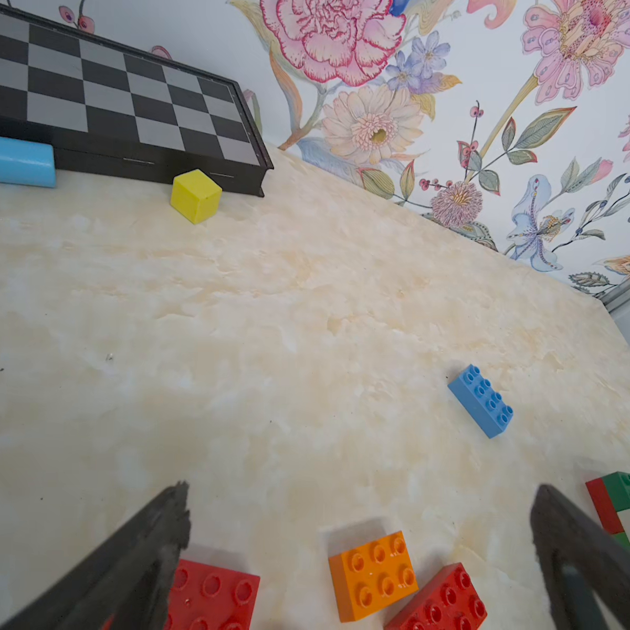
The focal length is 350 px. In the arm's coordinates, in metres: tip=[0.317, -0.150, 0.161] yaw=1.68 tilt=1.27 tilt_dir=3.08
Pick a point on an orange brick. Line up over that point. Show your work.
Orange brick: at (371, 571)
Going straight down, the gripper lands at: (235, 583)
Offset right in the picture ≈ 0.079 m
Offset up in the picture ≈ 0.010 m
Picture right, in the arm's axes = (cos(yaw), sin(yaw)) = (cos(1.68), sin(1.68)) = (-0.109, 0.994)
Picture up, in the arm's axes = (-sin(yaw), cos(yaw)) = (-0.994, -0.109)
Move = offset right × picture right + offset up × picture up = 0.079 × (-0.109, 0.994) + 0.010 × (-0.994, -0.109) = (-0.019, 0.077) m
Goal = tip + move = (0.317, -0.150) + (-0.019, 0.077) = (0.298, -0.073) m
Length of the move = √((-0.019)² + 0.077²) = 0.079 m
Lined up already (within 0.02 m)? 0.079 ≥ 0.02, so no
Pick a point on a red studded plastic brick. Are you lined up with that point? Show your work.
Red studded plastic brick: at (448, 607)
Going straight down, the gripper lands at: (235, 583)
Offset right in the picture ≈ 0.133 m
Offset up in the picture ≈ -0.004 m
Picture right, in the arm's axes = (cos(yaw), sin(yaw)) = (cos(1.68), sin(1.68)) = (-0.109, 0.994)
Picture up, in the arm's axes = (-sin(yaw), cos(yaw)) = (-0.994, -0.109)
Move = offset right × picture right + offset up × picture up = 0.133 × (-0.109, 0.994) + (-0.004) × (-0.994, -0.109) = (-0.011, 0.133) m
Goal = tip + move = (0.317, -0.150) + (-0.011, 0.133) = (0.306, -0.017) m
Length of the move = √((-0.011)² + 0.133²) = 0.133 m
Lined up (within 0.02 m)? 0.133 ≥ 0.02, so no
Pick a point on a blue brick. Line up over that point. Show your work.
Blue brick: at (472, 390)
Going straight down, the gripper lands at: (235, 583)
Offset right in the picture ≈ 0.196 m
Offset up in the picture ≈ 0.158 m
Picture right, in the arm's axes = (cos(yaw), sin(yaw)) = (cos(1.68), sin(1.68)) = (-0.109, 0.994)
Picture up, in the arm's axes = (-sin(yaw), cos(yaw)) = (-0.994, -0.109)
Move = offset right × picture right + offset up × picture up = 0.196 × (-0.109, 0.994) + 0.158 × (-0.994, -0.109) = (-0.178, 0.178) m
Goal = tip + move = (0.317, -0.150) + (-0.178, 0.178) = (0.139, 0.028) m
Length of the move = √((-0.178)² + 0.178²) = 0.252 m
Lined up already (within 0.02 m)? 0.252 ≥ 0.02, so no
